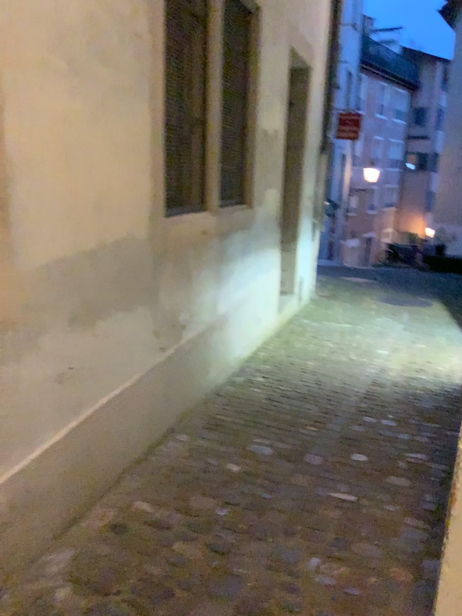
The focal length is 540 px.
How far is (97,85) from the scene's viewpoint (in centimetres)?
181

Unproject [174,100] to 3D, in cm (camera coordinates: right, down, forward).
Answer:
(-27, -99, 260)

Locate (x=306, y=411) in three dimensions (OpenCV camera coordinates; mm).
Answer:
(434, 600, 3160)

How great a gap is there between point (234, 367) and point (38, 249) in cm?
244

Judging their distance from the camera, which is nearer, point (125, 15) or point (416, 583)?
point (416, 583)

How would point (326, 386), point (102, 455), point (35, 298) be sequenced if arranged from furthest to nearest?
point (326, 386) > point (102, 455) > point (35, 298)

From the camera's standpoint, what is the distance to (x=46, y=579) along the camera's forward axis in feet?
5.40

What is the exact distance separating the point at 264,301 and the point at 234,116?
1.75 meters

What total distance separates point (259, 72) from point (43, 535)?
3361 mm

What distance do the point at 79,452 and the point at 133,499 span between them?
0.32m

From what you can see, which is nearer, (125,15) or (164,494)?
(125,15)

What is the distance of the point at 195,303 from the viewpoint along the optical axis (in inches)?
118

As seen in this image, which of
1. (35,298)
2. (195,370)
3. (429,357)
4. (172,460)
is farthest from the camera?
(429,357)

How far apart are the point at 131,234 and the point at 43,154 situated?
64 centimetres

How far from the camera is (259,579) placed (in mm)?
1722

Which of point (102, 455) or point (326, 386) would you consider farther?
point (326, 386)

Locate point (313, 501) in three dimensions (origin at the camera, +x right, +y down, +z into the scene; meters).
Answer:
(0.33, 0.78, 2.19)

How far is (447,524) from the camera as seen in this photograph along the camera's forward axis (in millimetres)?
740

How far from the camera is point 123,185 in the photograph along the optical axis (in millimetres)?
2078

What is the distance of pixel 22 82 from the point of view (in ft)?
4.78

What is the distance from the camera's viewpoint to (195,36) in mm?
2795

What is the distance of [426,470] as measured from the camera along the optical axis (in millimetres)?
2473

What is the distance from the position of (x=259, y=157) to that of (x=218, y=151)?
3.12 ft
